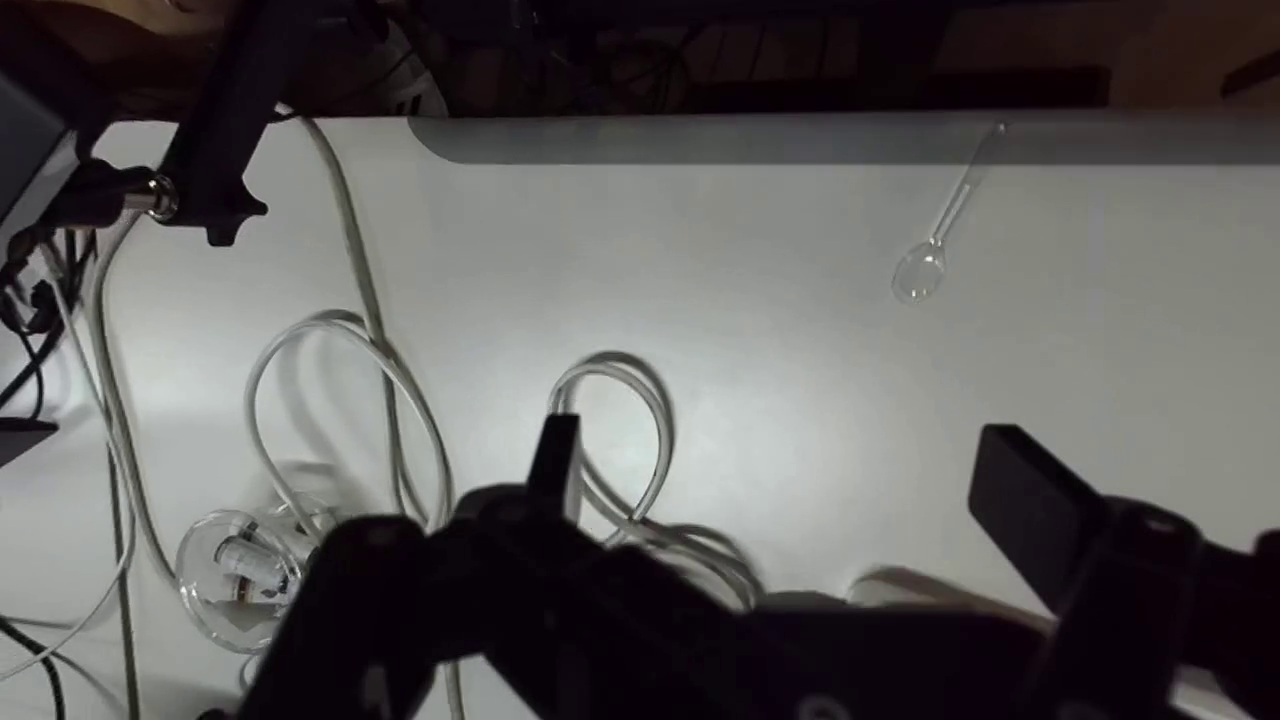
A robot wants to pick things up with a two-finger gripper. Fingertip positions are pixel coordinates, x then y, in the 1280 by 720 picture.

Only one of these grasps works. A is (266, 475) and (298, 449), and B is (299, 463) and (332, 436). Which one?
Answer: A

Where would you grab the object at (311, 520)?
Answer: [[257, 468], [302, 447]]

